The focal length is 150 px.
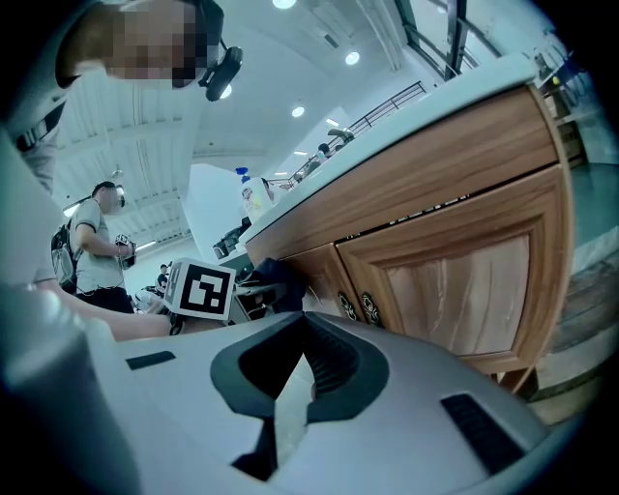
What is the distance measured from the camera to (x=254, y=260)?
0.39 m

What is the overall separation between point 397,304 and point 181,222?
5416 millimetres

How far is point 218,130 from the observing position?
3458 millimetres

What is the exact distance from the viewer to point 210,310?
0.14 m

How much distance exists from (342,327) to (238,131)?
225.72 inches

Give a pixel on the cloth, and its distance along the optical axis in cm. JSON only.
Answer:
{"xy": [276, 280], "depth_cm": 25.8}

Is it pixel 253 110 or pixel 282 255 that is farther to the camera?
pixel 253 110

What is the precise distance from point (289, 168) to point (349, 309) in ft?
23.29

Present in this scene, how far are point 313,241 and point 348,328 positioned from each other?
0.16 metres

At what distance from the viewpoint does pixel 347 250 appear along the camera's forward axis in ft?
0.63

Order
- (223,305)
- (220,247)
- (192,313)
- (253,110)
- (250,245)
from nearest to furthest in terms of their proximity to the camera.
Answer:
(192,313) → (223,305) → (250,245) → (220,247) → (253,110)

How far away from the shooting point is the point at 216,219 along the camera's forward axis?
10.354 ft

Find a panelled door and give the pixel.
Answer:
[464, 280]

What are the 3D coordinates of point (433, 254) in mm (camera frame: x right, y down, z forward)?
(133, 13, 126)

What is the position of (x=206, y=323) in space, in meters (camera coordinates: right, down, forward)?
(-0.125, 0.101, 0.146)

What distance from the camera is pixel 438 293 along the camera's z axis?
0.443 feet

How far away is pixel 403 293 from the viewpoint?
16.5 cm

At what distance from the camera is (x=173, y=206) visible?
2.96 metres

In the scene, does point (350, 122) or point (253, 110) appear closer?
point (253, 110)
